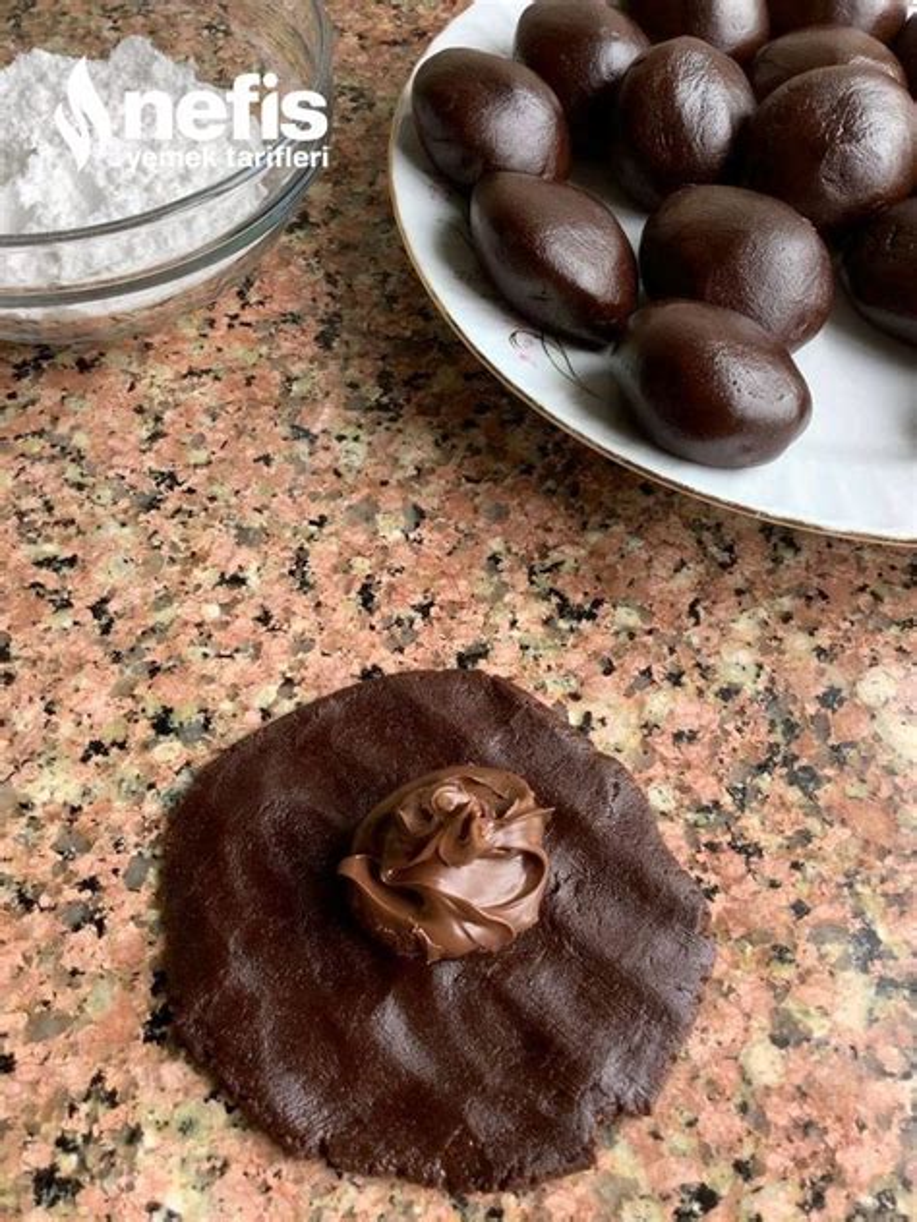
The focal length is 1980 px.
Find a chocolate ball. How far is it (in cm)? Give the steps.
Location: (710, 385)
Edges: (623, 337), (799, 434)
Span in pixels = sqrt((799 - 623)**2 + (434 - 337)**2) = 201 px
Real span ~ 3.9 cm
Depth = focal length * real span / span in pixels = 1980 * 3.9 / 201 = 38.4 cm
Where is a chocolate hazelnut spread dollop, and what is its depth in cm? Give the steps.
Location: (451, 865)
Edges: (362, 923), (538, 807)
Span in pixels = sqrt((538 - 362)**2 + (923 - 807)**2) = 211 px
Real span ~ 3.6 cm
Depth = focal length * real span / span in pixels = 1980 * 3.6 / 211 = 33.8 cm
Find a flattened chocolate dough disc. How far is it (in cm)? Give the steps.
Location: (416, 1019)
Edges: (169, 834), (672, 1054)
Span in pixels = sqrt((672 - 169)**2 + (1054 - 834)**2) = 549 px
Real span ~ 9.4 cm
Depth = focal length * real span / span in pixels = 1980 * 9.4 / 549 = 33.9 cm
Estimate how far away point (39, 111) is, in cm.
43.8
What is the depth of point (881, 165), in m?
0.42
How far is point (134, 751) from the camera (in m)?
0.37
